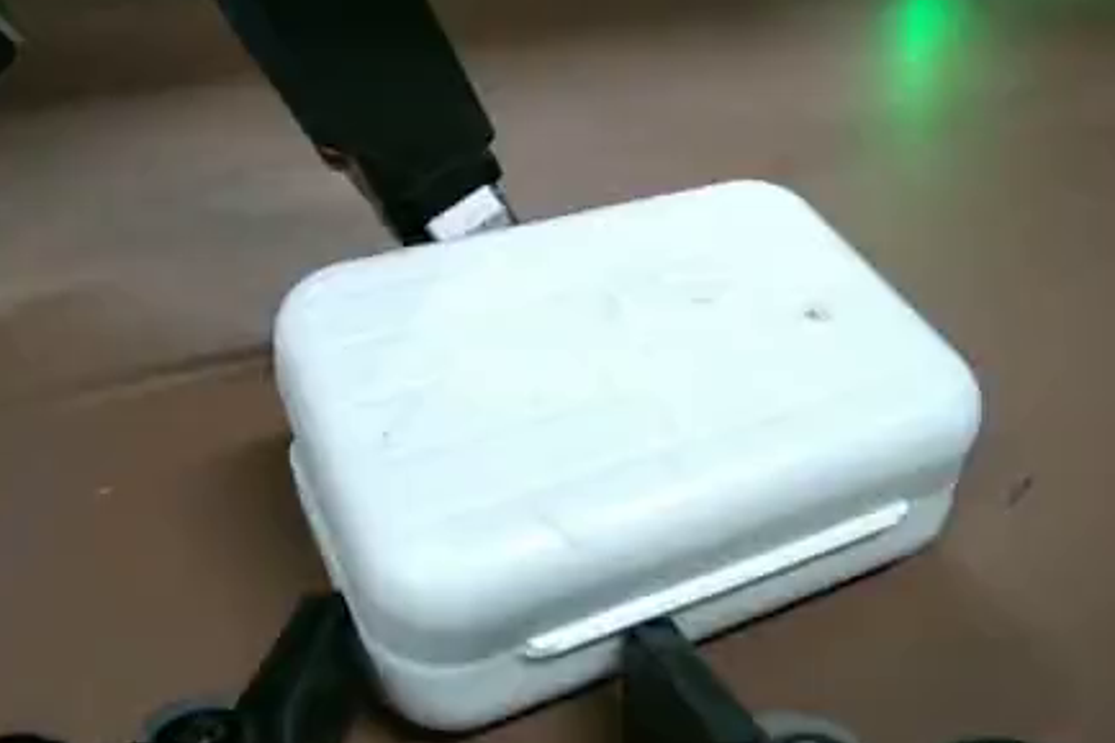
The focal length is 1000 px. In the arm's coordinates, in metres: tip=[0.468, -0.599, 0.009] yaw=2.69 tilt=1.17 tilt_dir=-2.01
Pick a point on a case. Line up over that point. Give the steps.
Case: at (584, 425)
Spot straight below the gripper: (499, 646)
Error right in the picture ≈ 0.014 m
Error up in the picture ≈ 0.009 m
Picture right, in the arm's axes = (cos(yaw), sin(yaw)) = (cos(2.69), sin(2.69)) = (-0.900, 0.436)
Picture up, in the arm's axes = (-sin(yaw), cos(yaw)) = (-0.436, -0.900)
Move = error right × picture right + error up × picture up = 0.014 × (-0.900, 0.436) + 0.009 × (-0.436, -0.900) = (-0.017, -0.002) m
Goal = tip + move = (0.468, -0.599) + (-0.017, -0.002) = (0.451, -0.601) m
Distance to move = √((-0.017)² + (-0.002)²) = 0.017 m
Lined up to begin with (within 0.02 m)? 0.017 < 0.02, so yes
